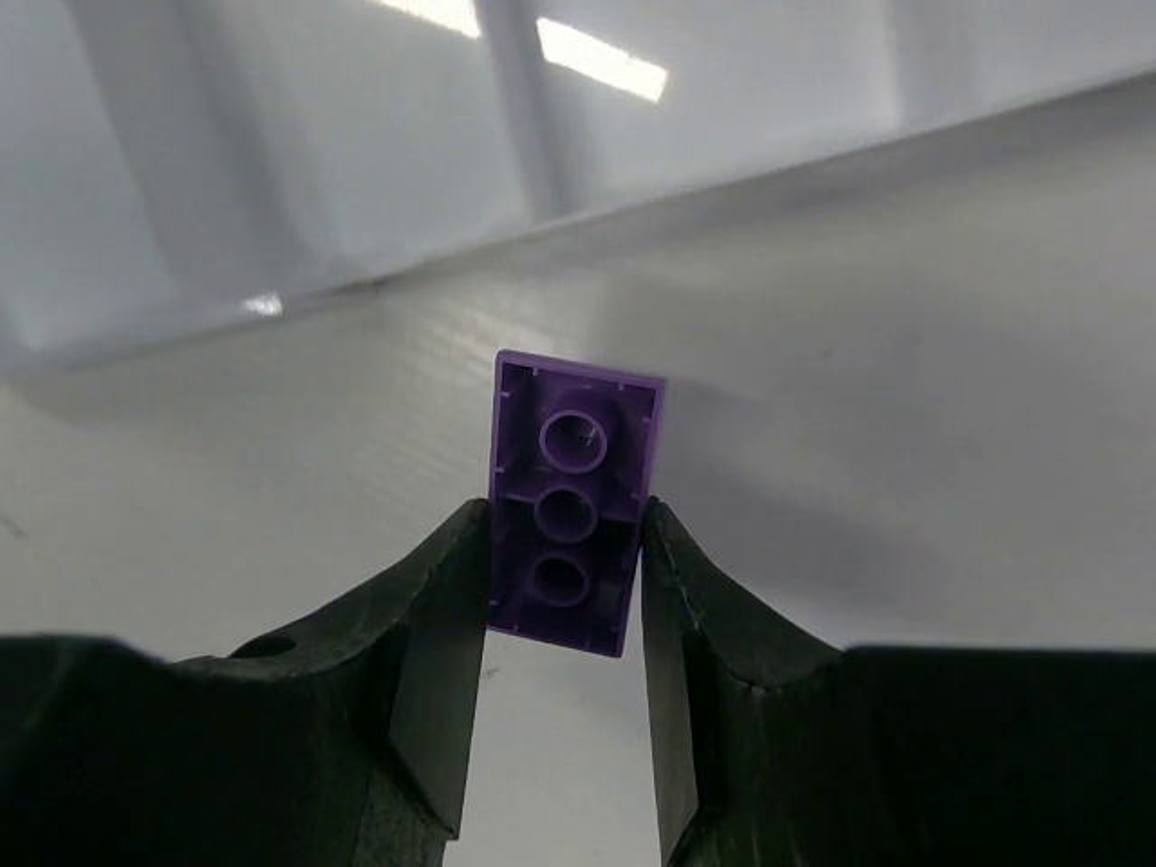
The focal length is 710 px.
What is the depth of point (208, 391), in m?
0.202
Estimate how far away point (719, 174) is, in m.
0.161
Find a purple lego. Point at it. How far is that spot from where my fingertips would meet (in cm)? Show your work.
Where the fingertips would meet: at (567, 518), depth ≈ 14.9 cm
Purple lego: at (575, 425), depth ≈ 13.8 cm
Forward = object depth − fingertip depth = 13.8 − 14.9 = -1.1 cm
Right of the fingertips ≈ 0.2 cm
Down from the fingertips ≈ -1.9 cm
Distance = √(forward² + right² + down²) = √((-1.1)² + 0.2² + (-1.9)²) = 2.2 cm
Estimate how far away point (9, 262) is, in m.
0.196
